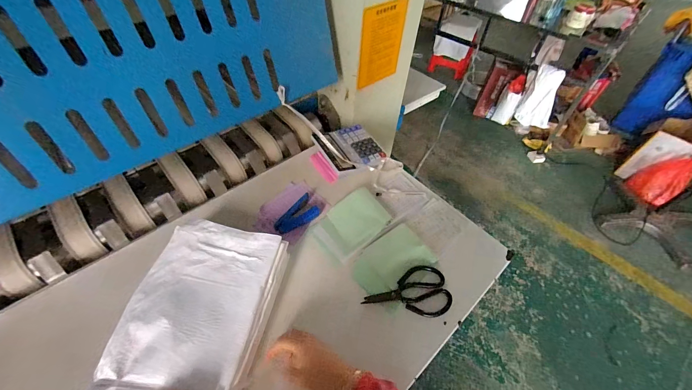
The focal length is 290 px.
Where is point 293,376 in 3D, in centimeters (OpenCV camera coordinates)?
(-7.9, 27.2, 44.0)

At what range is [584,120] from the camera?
2.144 m

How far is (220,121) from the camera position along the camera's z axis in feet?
2.035

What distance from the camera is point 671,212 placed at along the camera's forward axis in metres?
1.743

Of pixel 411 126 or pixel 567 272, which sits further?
pixel 411 126

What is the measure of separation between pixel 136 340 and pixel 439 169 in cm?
188.6

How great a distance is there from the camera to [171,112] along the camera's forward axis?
1.814 feet

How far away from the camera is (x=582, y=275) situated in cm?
154.3

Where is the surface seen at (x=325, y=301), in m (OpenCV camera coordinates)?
(-0.041, 0.207, 0.571)

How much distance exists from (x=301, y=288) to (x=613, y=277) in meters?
1.781

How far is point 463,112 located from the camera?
2.517 meters

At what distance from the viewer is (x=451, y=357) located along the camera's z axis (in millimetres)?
1267

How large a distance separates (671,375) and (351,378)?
1.723 m

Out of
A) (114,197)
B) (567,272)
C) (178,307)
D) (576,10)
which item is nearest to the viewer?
(178,307)

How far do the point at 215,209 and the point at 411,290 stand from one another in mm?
466

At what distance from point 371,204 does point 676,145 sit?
87.29 inches

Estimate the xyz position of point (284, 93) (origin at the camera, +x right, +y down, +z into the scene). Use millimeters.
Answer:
(-140, -230, 668)

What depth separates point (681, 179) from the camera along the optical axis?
173.4 cm

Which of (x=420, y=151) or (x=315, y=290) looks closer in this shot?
(x=315, y=290)

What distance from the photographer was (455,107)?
2.525 metres

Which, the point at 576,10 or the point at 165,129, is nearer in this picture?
the point at 165,129

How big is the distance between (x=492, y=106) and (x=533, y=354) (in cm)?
170.4

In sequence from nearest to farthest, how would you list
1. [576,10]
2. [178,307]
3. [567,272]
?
[178,307]
[567,272]
[576,10]
